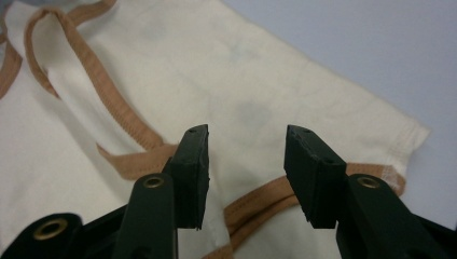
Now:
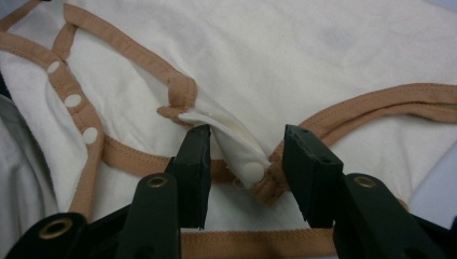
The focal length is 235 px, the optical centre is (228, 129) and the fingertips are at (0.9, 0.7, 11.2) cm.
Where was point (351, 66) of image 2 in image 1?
[265, 146]
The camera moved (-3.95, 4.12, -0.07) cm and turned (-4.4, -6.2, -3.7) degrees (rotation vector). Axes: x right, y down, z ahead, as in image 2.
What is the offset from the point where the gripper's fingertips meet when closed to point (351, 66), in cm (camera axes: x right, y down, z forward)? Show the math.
Match in image 1: (265, 146)
Lens distortion: small
With the camera's turn undone = (265, 146) rotated by (4.4, 6.2, 3.7) degrees = (291, 131)
Disparity in y = 131 − 66 = 65 px
Pixels from centre = 131 − 129 = 2 px
Depth = (focal length × move down − pixels from centre × move ahead) ÷ disparity = (235 × 4.12 − 2 × (-0.07)) ÷ 65 = (968.2 − (-0.14)) ÷ 65 = 968.34 ÷ 65 = 14.9 cm
Right of the camera = (x − centre x) × depth ÷ focal length = (351 − 228) × 14.9 ÷ 235 = 7.8 cm
Down from the camera = (y − centre y) × depth ÷ focal length = (66 − 129) × 14.9 ÷ 235 = -4.0 cm
From the fingertips = (right, down, depth) − fingertips = (7.8, -4.0, 14.9) − (0.9, 0.7, 11.2) = (6.9, -4.7, 3.7) cm
If I closed now, would that point be between the fingertips? no
